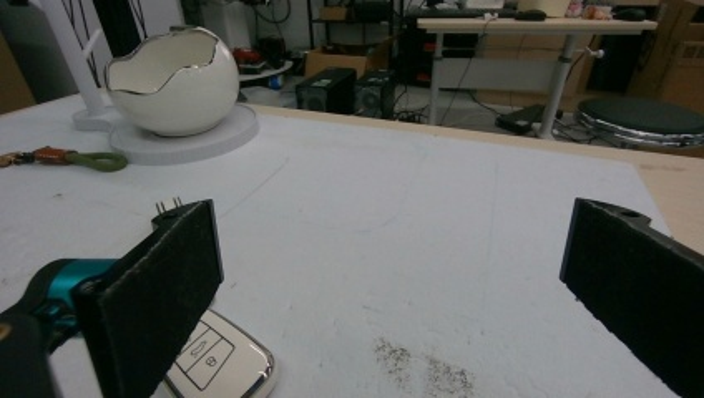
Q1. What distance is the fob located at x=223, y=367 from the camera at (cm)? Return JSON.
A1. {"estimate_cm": 16.3}

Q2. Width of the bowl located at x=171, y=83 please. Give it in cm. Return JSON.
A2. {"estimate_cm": 12.7}

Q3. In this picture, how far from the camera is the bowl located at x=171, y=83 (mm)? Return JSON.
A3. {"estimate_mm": 344}

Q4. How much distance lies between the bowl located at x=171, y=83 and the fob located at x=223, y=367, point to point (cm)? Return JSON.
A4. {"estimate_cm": 28.5}

